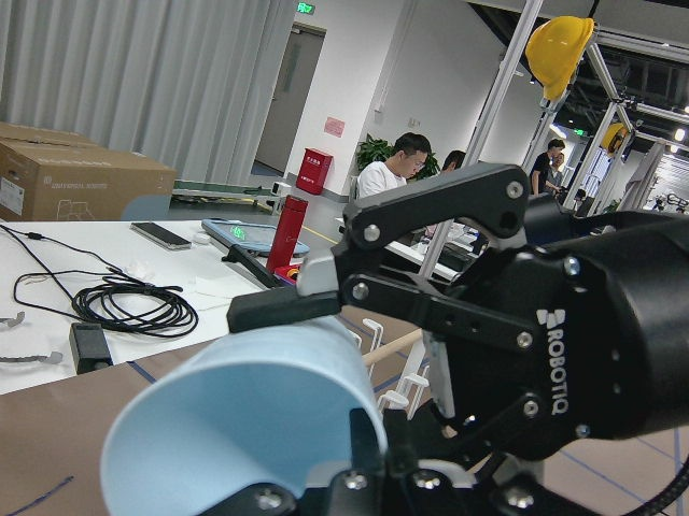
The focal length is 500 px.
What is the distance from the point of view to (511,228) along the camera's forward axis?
170 mm

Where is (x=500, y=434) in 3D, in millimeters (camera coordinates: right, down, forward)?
(54, 61, 175)

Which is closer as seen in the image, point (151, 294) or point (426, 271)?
point (151, 294)

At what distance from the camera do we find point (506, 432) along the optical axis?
175mm

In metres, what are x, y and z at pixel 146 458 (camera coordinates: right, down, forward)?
(-0.064, 0.063, 0.159)

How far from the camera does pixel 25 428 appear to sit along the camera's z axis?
1.725ft

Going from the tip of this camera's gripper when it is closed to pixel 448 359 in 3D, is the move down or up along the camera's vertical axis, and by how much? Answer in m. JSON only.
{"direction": "up", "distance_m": 0.023}

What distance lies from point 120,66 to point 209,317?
3.149 m

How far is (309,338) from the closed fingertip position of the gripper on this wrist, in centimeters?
4.1

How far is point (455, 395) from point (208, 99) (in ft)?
14.129

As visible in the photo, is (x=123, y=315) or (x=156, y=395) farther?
(x=123, y=315)

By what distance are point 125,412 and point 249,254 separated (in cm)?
123.6

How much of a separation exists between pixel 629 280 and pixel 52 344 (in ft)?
2.802

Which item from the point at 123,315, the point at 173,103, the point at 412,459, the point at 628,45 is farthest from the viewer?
the point at 173,103

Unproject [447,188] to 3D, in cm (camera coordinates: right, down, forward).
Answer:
(3.2, -2.3, 16.0)

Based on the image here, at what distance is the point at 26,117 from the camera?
10.352ft

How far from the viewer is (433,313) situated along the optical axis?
0.163 m

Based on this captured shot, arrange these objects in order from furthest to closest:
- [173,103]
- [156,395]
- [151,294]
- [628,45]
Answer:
[173,103]
[628,45]
[151,294]
[156,395]

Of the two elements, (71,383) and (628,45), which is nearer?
(71,383)

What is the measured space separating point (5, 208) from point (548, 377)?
3123mm

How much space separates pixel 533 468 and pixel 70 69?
3824 millimetres

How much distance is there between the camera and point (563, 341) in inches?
6.99

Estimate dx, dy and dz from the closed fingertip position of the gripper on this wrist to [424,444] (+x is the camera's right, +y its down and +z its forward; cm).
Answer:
(1.6, 1.1, 2.5)

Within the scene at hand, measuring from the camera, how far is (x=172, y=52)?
12.285 ft

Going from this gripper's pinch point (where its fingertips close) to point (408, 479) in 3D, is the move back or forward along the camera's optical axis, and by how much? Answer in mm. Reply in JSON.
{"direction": "back", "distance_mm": 45}

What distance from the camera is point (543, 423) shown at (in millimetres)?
183

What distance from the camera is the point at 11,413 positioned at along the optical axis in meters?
0.538
